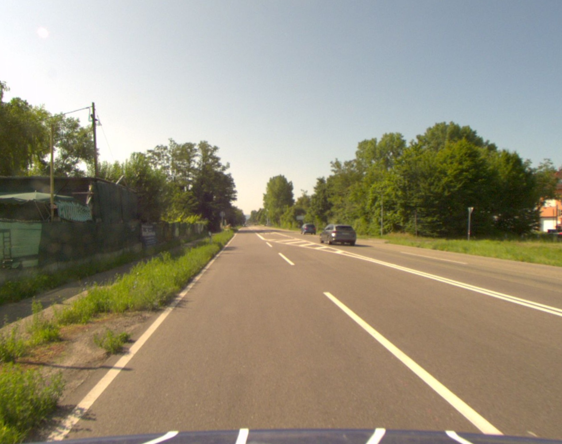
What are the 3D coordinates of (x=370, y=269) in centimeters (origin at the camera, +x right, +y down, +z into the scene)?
(286, 157, 1367)

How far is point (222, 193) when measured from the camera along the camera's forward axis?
7717 cm

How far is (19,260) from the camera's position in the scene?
9668 millimetres

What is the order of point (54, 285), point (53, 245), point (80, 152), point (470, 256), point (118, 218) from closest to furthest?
point (54, 285), point (53, 245), point (118, 218), point (470, 256), point (80, 152)

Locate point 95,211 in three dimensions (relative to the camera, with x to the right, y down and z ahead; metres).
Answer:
(-7.45, -0.43, 15.44)

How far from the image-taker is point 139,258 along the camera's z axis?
62.4 feet

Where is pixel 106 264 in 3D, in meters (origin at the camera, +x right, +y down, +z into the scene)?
(-6.75, 1.63, 14.83)

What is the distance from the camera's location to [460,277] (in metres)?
12.1

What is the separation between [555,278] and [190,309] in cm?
1098

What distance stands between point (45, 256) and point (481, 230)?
1525 inches

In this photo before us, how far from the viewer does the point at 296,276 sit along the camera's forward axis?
40.6 ft

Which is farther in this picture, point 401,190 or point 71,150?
point 71,150

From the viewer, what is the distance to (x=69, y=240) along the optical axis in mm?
12519

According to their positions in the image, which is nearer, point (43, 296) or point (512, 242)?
point (43, 296)

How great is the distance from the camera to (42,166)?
59.2 meters

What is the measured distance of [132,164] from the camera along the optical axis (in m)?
25.4

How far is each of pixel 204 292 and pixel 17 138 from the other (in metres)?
21.4

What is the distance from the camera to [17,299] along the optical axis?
879 centimetres

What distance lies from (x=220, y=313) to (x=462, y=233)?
3819 cm

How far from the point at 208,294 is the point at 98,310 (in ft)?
9.47

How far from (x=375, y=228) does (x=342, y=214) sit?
663 inches

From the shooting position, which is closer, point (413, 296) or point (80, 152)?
point (413, 296)

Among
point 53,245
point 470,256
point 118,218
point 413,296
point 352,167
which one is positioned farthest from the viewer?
point 352,167
